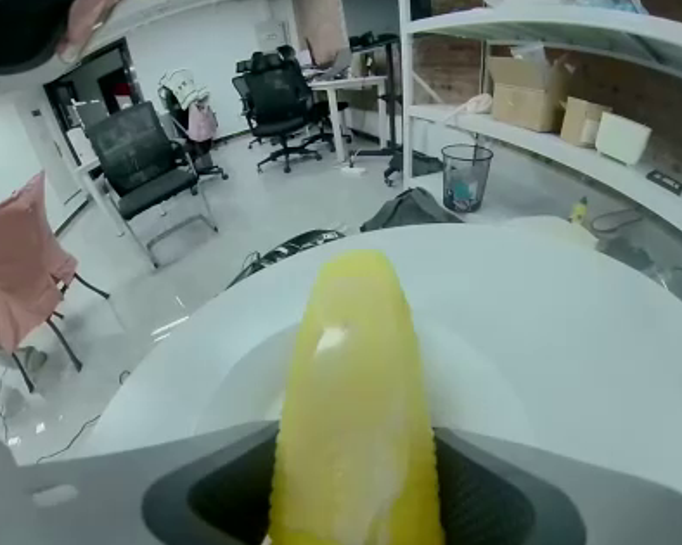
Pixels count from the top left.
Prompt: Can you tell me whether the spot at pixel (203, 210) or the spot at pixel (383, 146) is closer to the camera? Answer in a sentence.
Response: It looks like the spot at pixel (203, 210) is nearer.

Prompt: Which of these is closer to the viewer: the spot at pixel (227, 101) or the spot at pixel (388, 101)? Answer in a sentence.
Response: I'd say the spot at pixel (388, 101).

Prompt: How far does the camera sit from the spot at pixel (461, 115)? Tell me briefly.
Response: Around 95 cm.

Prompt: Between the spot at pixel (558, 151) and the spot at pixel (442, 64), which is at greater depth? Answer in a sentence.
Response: The spot at pixel (442, 64) is further away.

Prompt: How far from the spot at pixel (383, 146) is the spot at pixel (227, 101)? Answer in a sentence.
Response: It's about 358 cm.

